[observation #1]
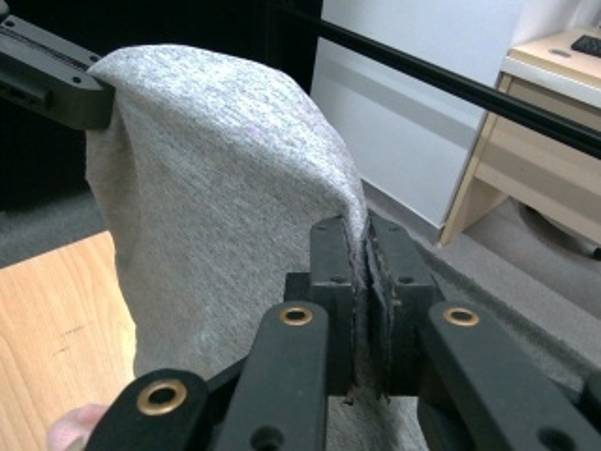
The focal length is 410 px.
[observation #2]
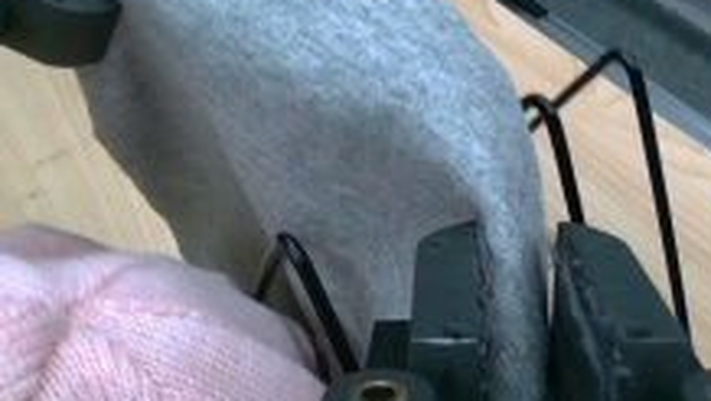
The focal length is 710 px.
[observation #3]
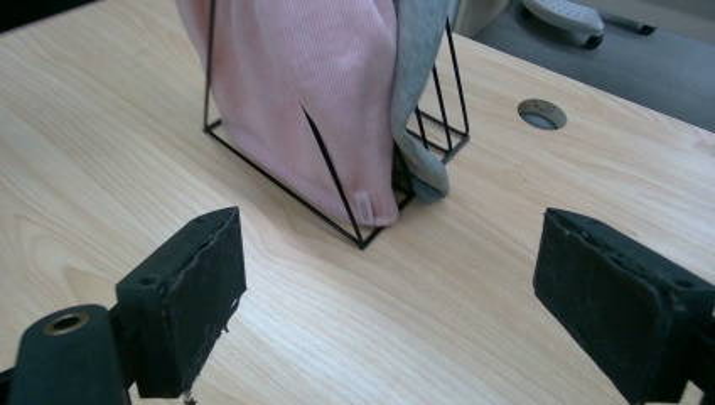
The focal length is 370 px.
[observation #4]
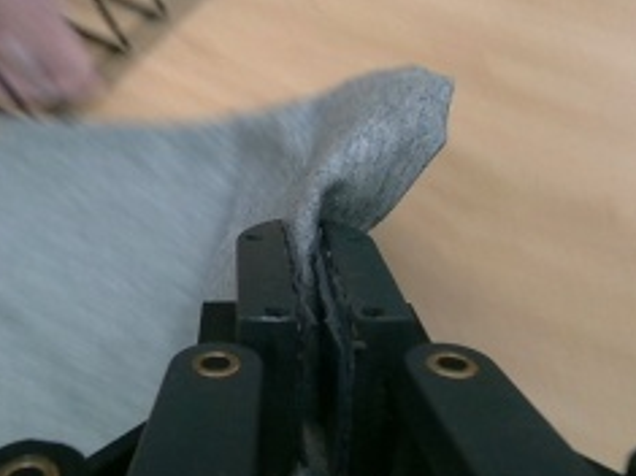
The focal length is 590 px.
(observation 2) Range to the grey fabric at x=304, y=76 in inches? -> 4.5 inches
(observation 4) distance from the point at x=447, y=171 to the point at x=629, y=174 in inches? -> 3.1 inches
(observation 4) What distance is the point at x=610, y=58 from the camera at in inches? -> 12.3 inches
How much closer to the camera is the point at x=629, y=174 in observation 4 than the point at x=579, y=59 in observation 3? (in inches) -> 48.2 inches
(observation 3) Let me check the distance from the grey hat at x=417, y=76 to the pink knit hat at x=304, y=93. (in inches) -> 2.4 inches
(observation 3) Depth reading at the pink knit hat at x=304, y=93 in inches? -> 7.4 inches
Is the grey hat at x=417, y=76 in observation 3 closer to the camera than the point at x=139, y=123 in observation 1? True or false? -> false
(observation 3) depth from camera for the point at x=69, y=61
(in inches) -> 15.7 inches
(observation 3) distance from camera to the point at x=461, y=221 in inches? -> 11.4 inches
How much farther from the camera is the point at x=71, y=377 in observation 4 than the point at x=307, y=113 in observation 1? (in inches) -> 3.0 inches
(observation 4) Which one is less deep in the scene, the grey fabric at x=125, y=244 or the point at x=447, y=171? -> the grey fabric at x=125, y=244
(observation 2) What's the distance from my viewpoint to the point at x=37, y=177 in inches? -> 15.8 inches
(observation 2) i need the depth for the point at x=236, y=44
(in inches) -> 4.9 inches
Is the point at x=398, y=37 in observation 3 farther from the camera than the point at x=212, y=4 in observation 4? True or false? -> false
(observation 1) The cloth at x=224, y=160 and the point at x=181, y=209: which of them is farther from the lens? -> the point at x=181, y=209
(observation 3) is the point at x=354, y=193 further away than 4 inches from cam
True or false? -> true
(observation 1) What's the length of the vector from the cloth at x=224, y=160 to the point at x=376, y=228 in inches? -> 2.0 inches
